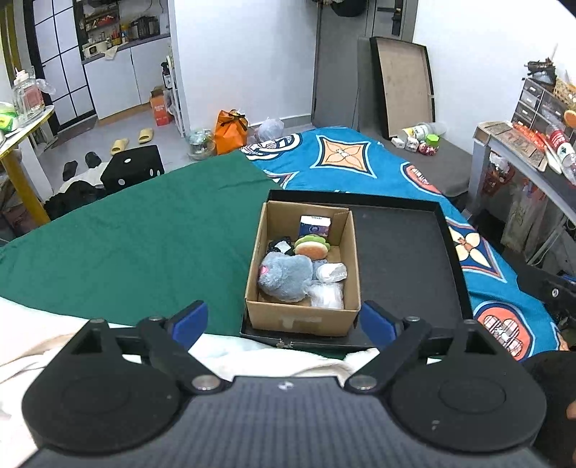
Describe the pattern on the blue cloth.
It has large starfish-like and round shapes in orange and white on bright blue.

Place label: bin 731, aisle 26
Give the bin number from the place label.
731

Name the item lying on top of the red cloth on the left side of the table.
The cloth on the left is green, and nothing is lying on it.

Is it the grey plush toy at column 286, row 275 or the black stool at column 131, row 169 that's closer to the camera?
the grey plush toy

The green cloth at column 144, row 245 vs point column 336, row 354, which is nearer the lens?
point column 336, row 354

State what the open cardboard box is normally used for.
Holding or carrying items

